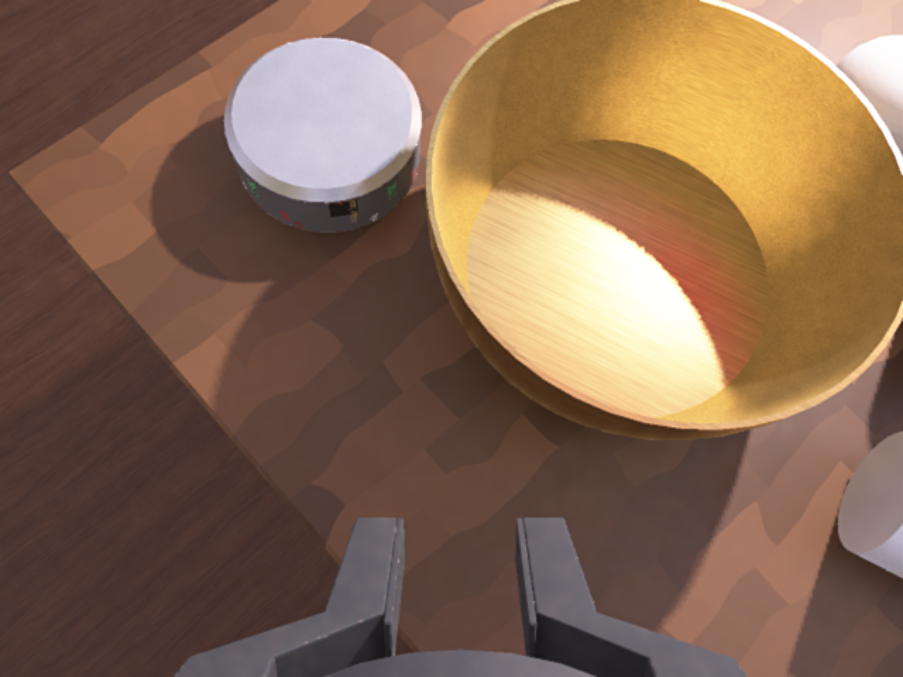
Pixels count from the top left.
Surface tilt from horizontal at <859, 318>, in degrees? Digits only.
81

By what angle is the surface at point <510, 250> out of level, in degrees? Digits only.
0

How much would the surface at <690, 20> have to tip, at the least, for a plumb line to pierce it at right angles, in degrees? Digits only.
87

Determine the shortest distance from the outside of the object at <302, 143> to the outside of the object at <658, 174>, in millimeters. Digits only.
19

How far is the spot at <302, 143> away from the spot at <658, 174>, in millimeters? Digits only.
167

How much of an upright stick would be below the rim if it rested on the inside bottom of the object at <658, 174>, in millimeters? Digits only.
72

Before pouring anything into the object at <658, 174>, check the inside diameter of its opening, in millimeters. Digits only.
176

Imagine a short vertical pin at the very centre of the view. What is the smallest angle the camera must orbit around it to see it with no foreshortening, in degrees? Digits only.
70

